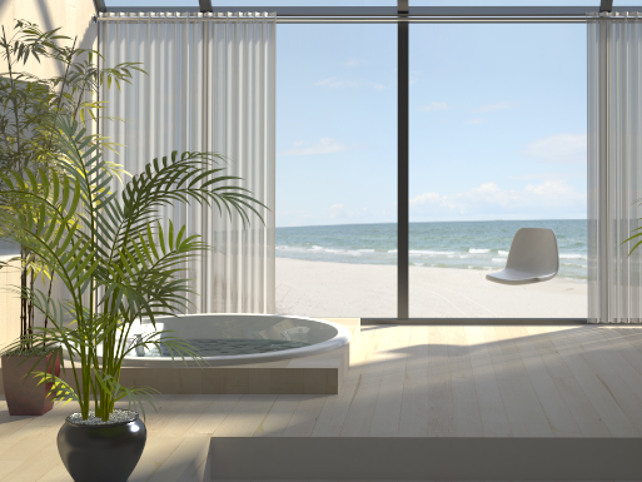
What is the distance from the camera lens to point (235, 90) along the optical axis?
7.43 metres

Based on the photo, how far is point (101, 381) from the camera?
3658 millimetres

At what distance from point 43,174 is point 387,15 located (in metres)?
4.12

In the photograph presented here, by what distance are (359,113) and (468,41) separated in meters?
2.09

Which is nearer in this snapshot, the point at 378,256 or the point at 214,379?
the point at 214,379

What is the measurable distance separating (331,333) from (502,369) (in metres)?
1.08

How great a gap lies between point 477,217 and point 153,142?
10737 millimetres

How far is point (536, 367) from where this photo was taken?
19.7 feet

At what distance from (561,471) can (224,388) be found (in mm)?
1725

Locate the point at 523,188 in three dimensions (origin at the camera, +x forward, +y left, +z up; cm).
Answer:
(1748, -323, 83)

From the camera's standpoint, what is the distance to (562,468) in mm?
4520

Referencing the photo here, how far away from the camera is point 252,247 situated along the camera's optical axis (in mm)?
7541

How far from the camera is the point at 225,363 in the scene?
552cm

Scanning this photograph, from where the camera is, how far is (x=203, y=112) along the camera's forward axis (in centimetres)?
751

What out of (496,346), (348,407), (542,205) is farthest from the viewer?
(542,205)

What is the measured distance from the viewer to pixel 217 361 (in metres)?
5.51

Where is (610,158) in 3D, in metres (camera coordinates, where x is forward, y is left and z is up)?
(7.26, -1.93, 0.54)

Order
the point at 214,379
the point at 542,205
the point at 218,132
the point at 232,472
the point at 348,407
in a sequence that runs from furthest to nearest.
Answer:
the point at 542,205 → the point at 218,132 → the point at 214,379 → the point at 348,407 → the point at 232,472

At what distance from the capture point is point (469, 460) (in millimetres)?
4556

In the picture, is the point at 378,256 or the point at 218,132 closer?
the point at 218,132

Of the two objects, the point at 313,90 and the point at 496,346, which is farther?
the point at 313,90

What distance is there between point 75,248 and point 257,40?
12.7 ft

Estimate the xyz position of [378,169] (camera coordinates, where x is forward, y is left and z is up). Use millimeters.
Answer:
(17705, -920, 1140)
